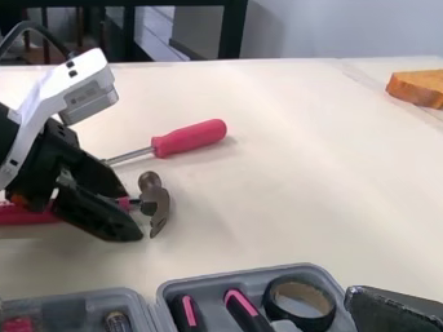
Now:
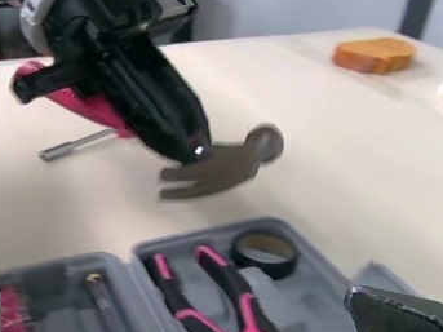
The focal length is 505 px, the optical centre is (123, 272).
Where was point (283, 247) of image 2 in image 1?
[320, 299]
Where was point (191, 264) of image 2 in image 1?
[220, 310]
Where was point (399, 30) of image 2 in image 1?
out of view
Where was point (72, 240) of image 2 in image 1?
[96, 273]
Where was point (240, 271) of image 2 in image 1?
[272, 324]
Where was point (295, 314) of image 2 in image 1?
out of view
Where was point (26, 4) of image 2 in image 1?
moved
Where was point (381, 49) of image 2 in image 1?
[441, 82]
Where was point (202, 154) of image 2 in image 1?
moved
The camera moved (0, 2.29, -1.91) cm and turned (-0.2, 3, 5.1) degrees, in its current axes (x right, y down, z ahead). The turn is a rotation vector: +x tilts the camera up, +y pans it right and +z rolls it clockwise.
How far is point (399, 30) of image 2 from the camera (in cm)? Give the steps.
Match in image 1: out of view, so can't triangulate
Depth by eye: about 82.7 cm
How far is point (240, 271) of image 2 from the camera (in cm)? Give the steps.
Match in image 1: (272, 324)
Lens distortion: small
With the camera's turn undone = (272, 324) rotated by (0.2, -3, -5.1) degrees = (248, 309)
Shift in y = 309 - 271 = 38 px
Pixels from centre = 309 - 272 = 37 px
Depth = (focal length * move down - pixels from centre * move ahead) / shift = (505 * 2.29 - 37 * (-1.91)) / 38 = (1156.45 - (-70.67)) / 38 = 1227.12 / 38 = 32.3 cm
